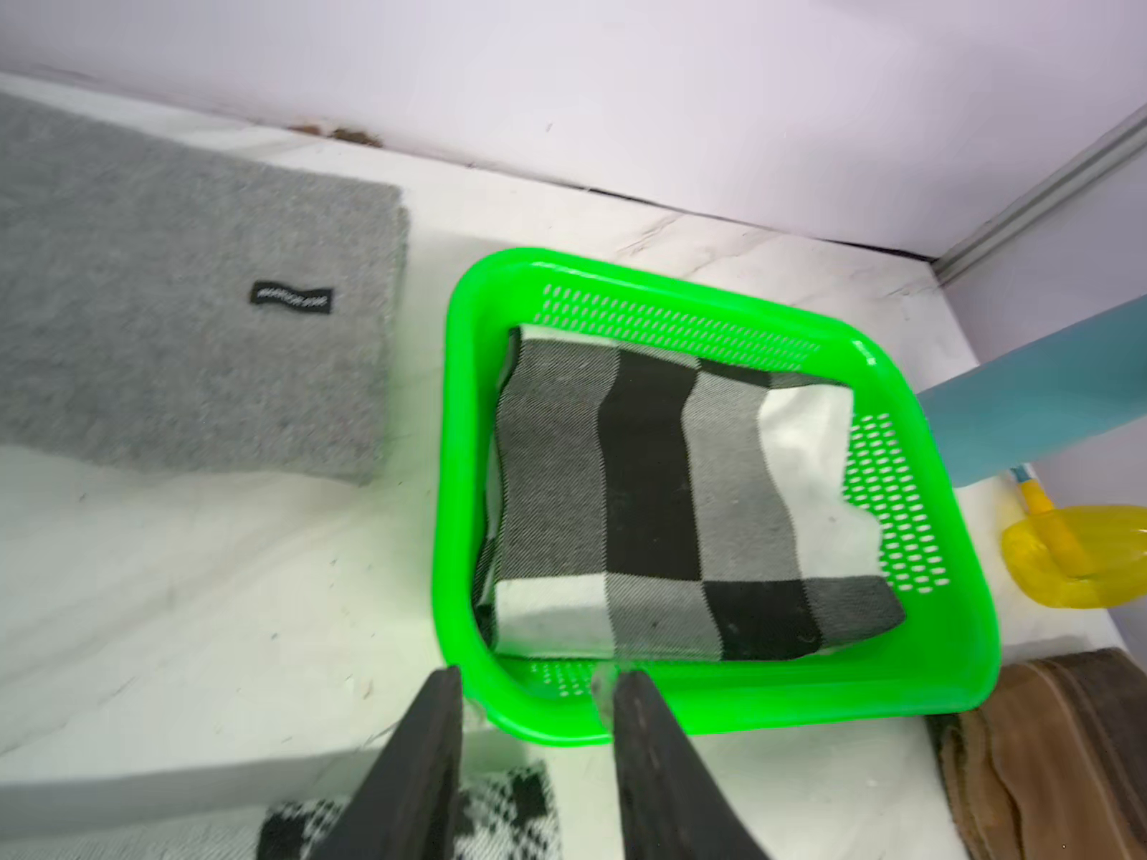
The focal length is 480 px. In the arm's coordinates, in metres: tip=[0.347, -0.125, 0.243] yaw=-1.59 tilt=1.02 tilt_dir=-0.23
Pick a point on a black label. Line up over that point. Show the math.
Black label: pixel (267, 294)
Where the gripper would land: (427, 711)
Offset right in the image ~ -0.129 m
Offset up in the image ~ 0.214 m
Image right, in the arm's axes = (cos(yaw), sin(yaw)) = (cos(-1.59), sin(-1.59)) = (-0.019, -1.000)
Image up, in the arm's axes = (-sin(yaw), cos(yaw)) = (1.000, -0.019)
Move = offset right * image right + offset up * image up = -0.129 * (-0.019, -1.000) + 0.214 * (1.000, -0.019) = (0.216, 0.125) m
New position = tip + move = (0.347, -0.125) + (0.216, 0.125) = (0.563, 0.000) m
Length of the move = sqrt(0.216**2 + 0.125**2) = 0.250 m
Lined up before the move (within 0.02 m)? 0.250 >= 0.02, so no
